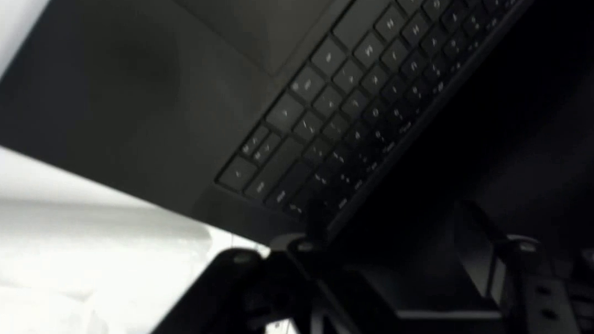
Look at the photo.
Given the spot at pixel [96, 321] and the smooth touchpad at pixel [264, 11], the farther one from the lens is the spot at pixel [96, 321].
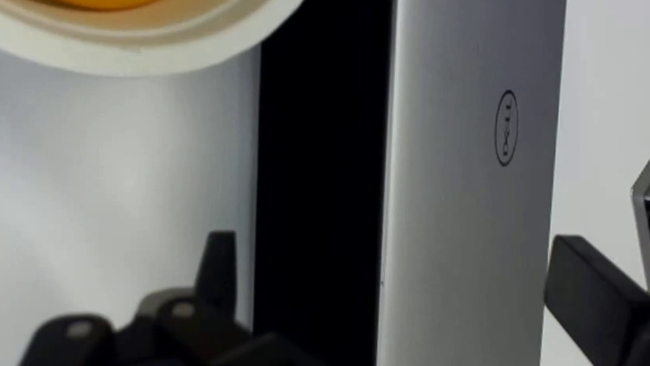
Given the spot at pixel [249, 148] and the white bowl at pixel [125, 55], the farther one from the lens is the spot at pixel [249, 148].
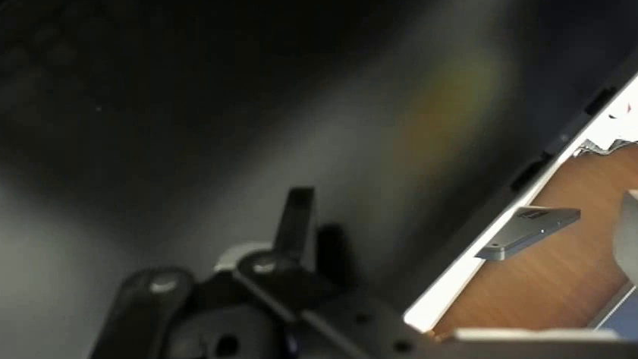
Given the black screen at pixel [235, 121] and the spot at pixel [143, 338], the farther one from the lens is the black screen at pixel [235, 121].
